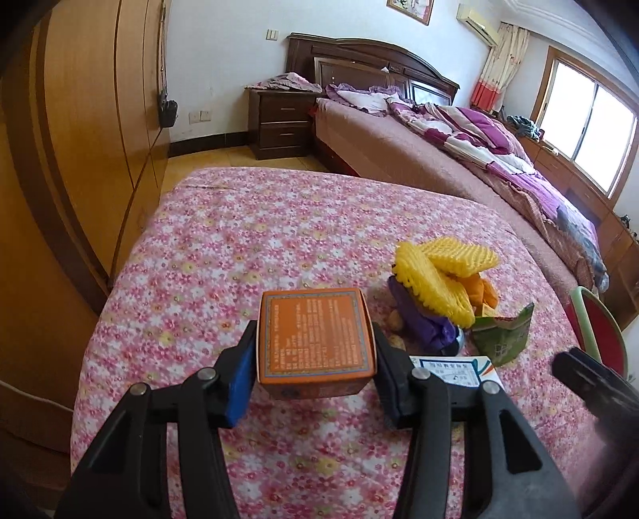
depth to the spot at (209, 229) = 234 millimetres
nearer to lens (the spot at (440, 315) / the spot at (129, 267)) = The spot at (440, 315)
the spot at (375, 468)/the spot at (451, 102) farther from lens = The spot at (451, 102)
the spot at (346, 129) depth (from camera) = 1251 millimetres
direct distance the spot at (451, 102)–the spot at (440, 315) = 3204 millimetres
